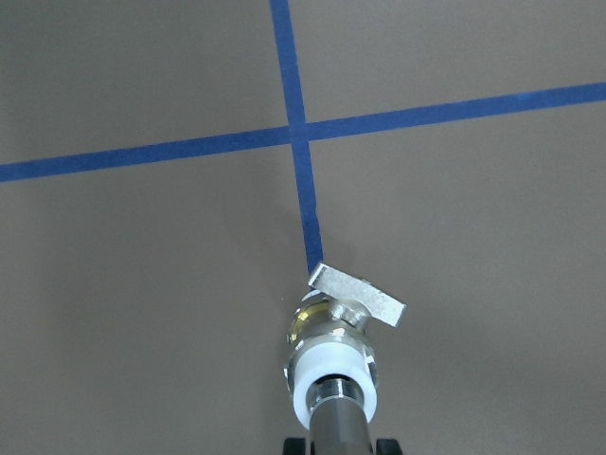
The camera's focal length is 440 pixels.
Operator: Does the camera see the pipe located at (336, 417) at a greater distance than the PPR valve located at (332, 354)? (yes/no)
Robot: No.
Operator: Distance of the pipe located at (336, 417) relative to the PPR valve located at (332, 354)? Measure in millimetres. Tell me briefly.
Robot: My estimate is 33 millimeters.
Operator: For this image, determine the depth of the point at (395, 286). Measure in millimetres. Tell me briefly.
Robot: Close to 258 millimeters.
Operator: depth of the point at (469, 63)
Measure in millimetres. Tell me briefly.
Robot: Approximately 236 millimeters.
Operator: dist the point at (113, 181) to the point at (463, 29)? Measure in millimetres. Tell me briefly.
Robot: About 212 millimeters apart.
Operator: Give me the range from the camera to the point at (113, 181). Measure in millimetres. Tell me briefly.
Robot: The point at (113, 181) sits about 252 millimeters away.
